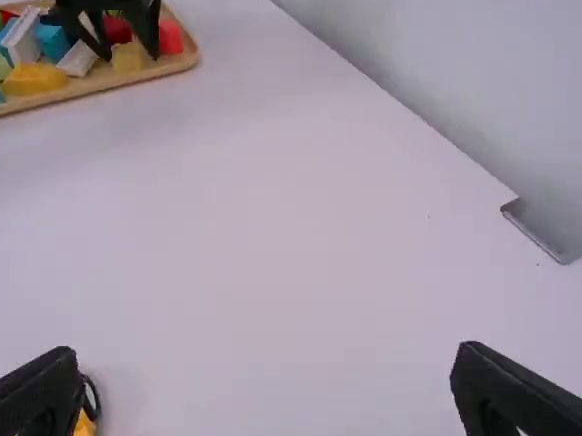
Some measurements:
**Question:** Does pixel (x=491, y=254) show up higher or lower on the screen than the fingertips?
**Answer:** In the image, pixel (x=491, y=254) appears higher than the fingertips.

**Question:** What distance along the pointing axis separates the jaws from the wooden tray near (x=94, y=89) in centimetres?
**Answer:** Ignoring sideways offset, the wooden tray near (x=94, y=89) is ahead of the fingertips along the tool axis by 38.6 centimeters.

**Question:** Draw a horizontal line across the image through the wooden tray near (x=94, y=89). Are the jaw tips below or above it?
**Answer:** The jaw tips appear below the wooden tray near (x=94, y=89) in the image.

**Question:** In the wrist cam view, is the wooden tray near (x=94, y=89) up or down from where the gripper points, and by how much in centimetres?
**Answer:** The vertical component of the wooden tray near (x=94, y=89)'s offset from the gripper axis, in the wrist image, is 1.6 centimeters up.

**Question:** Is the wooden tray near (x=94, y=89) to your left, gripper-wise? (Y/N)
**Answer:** Y

